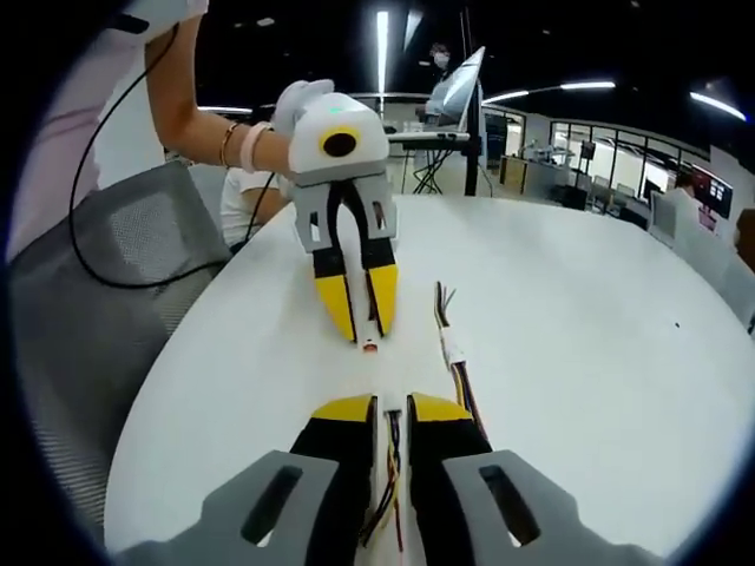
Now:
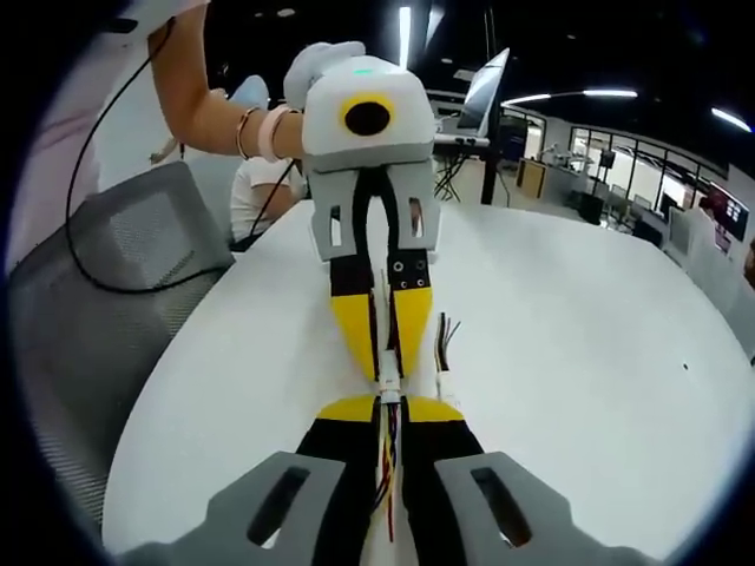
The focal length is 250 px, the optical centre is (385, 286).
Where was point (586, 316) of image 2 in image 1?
[574, 286]
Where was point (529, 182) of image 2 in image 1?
[511, 178]
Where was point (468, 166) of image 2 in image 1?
[450, 162]
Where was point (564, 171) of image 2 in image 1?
[546, 165]
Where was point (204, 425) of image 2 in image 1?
[210, 406]
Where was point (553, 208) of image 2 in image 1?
[537, 200]
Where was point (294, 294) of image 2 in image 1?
[293, 280]
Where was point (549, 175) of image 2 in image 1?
[531, 170]
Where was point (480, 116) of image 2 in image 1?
[459, 114]
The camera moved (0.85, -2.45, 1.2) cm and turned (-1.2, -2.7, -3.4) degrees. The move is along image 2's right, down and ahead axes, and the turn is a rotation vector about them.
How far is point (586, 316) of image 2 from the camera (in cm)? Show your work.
Same point in image 1: (574, 286)
Lens distortion: too large to triangulate
Depth by eye ~ 21.0 cm
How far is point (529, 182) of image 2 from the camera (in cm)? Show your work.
Same point in image 1: (511, 178)
Lens distortion: too large to triangulate
Depth by eye ~ 379.2 cm
